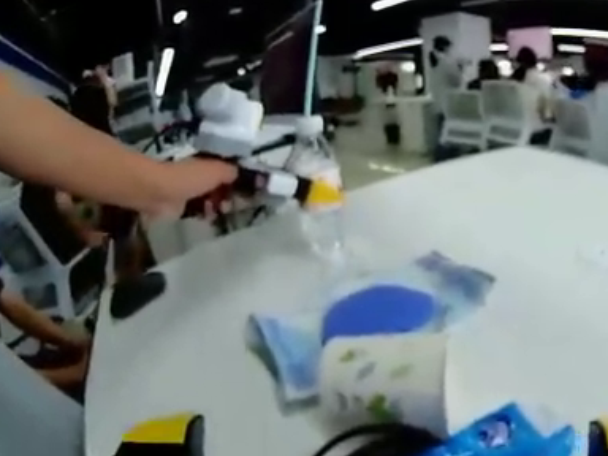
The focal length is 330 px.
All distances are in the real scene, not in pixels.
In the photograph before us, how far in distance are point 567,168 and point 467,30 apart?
4.854 m

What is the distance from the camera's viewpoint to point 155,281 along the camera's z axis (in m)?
0.458

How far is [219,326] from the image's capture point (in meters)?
0.347

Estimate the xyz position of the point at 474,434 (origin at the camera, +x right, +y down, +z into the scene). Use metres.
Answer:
(0.088, 0.113, 0.140)

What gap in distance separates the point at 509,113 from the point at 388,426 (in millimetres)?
2621

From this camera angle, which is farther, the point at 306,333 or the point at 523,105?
the point at 523,105

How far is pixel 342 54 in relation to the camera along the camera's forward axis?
4.761 meters

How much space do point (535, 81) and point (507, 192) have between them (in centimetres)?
224.7

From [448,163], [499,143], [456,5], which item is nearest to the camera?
[448,163]

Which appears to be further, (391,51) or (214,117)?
(391,51)

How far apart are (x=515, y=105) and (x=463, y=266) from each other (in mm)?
2394

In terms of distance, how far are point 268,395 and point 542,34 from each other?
3.541 meters

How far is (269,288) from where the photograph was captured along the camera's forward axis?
394mm

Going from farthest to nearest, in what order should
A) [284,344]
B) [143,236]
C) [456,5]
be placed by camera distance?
[456,5], [143,236], [284,344]

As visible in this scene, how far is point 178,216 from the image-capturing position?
344 millimetres

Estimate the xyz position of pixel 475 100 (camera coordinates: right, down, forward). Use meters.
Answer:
(1.330, -1.105, 2.365)

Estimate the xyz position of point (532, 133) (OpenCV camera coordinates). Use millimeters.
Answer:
(1656, -787, 2040)

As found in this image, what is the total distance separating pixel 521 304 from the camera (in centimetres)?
26.3

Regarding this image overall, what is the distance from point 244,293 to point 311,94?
36.4 cm

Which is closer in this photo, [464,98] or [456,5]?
[464,98]

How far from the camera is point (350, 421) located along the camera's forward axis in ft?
0.600

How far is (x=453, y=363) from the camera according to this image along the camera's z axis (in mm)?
227

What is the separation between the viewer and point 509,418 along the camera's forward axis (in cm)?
13.8
